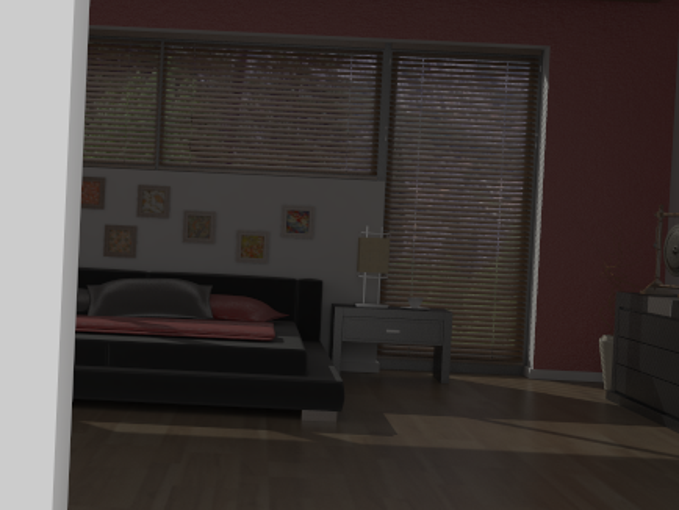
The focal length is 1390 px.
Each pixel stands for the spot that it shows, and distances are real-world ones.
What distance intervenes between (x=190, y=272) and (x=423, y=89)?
195 centimetres

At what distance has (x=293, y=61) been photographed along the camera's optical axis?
893 cm

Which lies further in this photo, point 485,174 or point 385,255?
point 485,174

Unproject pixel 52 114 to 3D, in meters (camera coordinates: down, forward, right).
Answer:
(-0.24, 2.36, -0.49)

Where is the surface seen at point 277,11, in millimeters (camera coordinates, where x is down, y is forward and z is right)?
(-1531, 8756, -392)

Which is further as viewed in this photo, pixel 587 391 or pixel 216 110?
pixel 216 110

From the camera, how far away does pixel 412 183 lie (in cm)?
902

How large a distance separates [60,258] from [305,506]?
2089mm

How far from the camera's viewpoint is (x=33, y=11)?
2354 millimetres

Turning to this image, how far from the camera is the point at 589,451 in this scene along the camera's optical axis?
5.81m

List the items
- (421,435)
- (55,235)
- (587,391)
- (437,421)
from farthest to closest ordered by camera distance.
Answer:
(587,391) > (437,421) > (421,435) > (55,235)

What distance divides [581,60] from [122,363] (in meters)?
3.95

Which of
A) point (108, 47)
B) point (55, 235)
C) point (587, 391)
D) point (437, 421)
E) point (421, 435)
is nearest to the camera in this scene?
point (55, 235)

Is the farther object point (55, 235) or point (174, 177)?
point (174, 177)

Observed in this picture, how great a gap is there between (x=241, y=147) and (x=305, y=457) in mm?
4088

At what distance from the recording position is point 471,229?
9.08m

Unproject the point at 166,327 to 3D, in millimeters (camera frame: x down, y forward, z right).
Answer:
(356, 6735, -845)

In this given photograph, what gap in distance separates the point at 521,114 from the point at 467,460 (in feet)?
13.4

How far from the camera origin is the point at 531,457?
5.54m

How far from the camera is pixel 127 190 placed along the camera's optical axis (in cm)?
862

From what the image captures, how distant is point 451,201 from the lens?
907cm

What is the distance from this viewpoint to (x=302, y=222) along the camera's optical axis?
8683 mm

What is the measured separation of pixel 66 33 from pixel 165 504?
2131mm
